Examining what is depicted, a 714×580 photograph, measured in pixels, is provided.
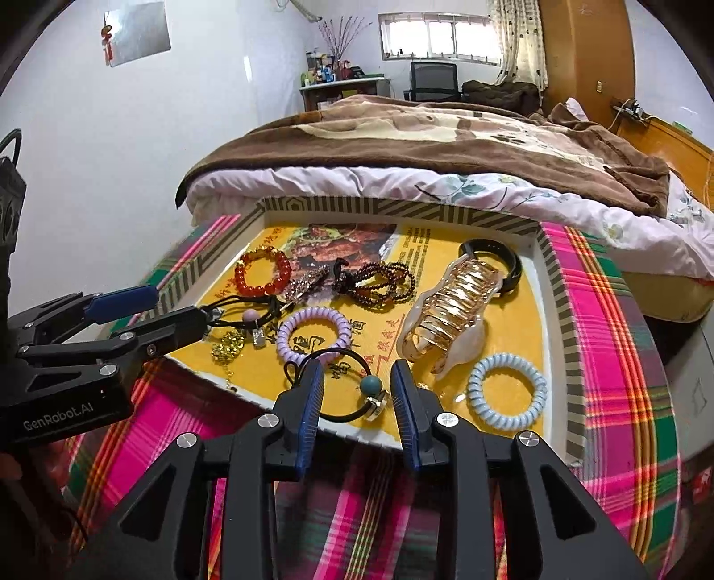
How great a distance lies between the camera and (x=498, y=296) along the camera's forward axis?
0.204 metres

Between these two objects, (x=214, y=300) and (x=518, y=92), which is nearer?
(x=214, y=300)

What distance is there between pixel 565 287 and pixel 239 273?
28.4 centimetres

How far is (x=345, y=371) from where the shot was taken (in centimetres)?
17.6

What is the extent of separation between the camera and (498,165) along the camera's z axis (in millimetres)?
547

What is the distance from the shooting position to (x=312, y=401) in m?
0.092

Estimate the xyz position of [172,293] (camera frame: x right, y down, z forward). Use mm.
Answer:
(-173, -5, 218)

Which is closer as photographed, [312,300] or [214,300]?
[312,300]

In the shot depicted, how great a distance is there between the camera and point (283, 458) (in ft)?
0.220

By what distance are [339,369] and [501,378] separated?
108 millimetres

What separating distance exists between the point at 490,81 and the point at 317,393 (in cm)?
275.6

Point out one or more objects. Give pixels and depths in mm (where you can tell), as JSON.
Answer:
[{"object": "dark bead bracelet", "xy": [379, 286]}, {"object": "blue coil tie", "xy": [507, 390]}, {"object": "purple coil tie", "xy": [312, 335]}, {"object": "teal bead", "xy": [370, 384], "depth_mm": 151}, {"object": "black bangle", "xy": [504, 263]}]

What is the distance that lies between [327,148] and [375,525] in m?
0.782

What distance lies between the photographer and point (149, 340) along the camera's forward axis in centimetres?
9.6

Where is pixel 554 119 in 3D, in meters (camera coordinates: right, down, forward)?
(1.303, -1.178, 1.137)

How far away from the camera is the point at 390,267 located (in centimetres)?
21.9

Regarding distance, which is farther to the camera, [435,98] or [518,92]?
[435,98]

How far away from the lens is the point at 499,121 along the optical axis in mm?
1101
